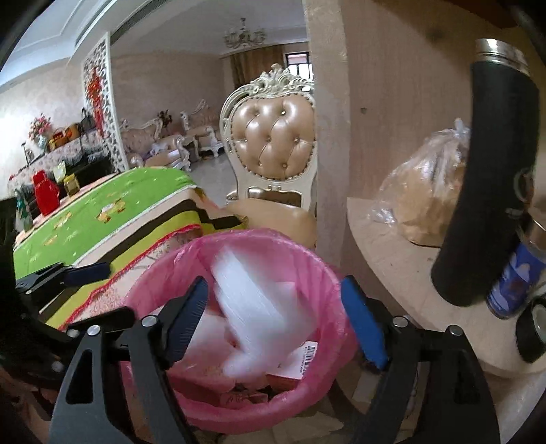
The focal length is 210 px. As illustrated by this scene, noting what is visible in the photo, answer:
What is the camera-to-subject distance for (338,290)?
18.6cm

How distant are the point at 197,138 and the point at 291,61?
2982 millimetres

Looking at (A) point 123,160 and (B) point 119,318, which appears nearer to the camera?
(B) point 119,318

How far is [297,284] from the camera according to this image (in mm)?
272

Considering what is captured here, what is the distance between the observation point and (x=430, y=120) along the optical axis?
19.5 cm

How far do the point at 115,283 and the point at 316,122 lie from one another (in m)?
0.38

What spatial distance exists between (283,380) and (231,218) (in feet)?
1.69

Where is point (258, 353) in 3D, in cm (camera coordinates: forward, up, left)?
(19.9, -14.0, 1.8)

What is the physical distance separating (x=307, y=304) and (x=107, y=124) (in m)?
2.98

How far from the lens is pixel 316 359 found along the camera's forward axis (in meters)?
0.13

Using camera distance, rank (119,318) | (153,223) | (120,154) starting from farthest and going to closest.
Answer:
(120,154), (153,223), (119,318)

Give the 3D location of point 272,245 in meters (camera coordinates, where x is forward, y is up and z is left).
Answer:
(0.270, -0.025, 0.003)

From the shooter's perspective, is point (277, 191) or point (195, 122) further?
point (195, 122)

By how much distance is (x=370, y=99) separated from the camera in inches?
8.79

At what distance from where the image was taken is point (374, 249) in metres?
0.21

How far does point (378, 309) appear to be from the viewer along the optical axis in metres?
0.08

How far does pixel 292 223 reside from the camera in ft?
2.66
